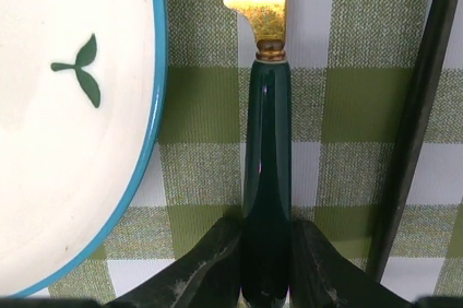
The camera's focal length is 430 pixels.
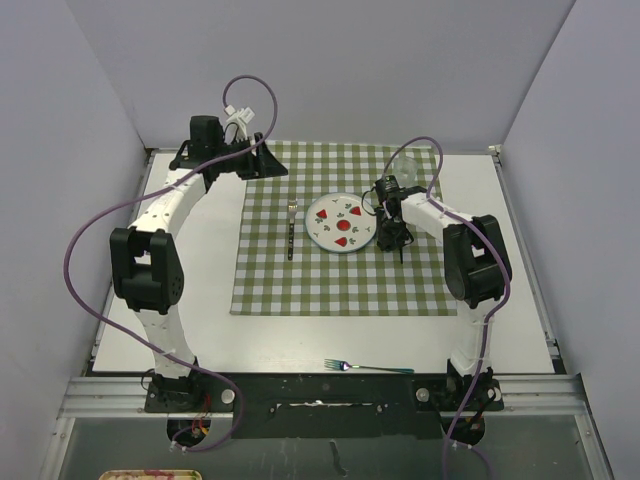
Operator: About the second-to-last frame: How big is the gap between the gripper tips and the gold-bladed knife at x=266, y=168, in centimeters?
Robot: 3.8
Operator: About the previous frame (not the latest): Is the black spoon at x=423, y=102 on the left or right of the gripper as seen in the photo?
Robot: right
